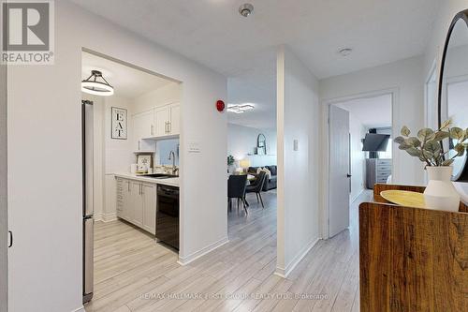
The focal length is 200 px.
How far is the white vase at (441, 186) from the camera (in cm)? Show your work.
Opposite edges: (442, 165), (443, 210)
Real size: about 17.6 cm
Apparent size = sqrt((443 - 442)^2 + (210 - 165)^2) = 45 px
Depth = focal length * real size / apparent size = 200 * 17.6 / 45 = 78.2 cm
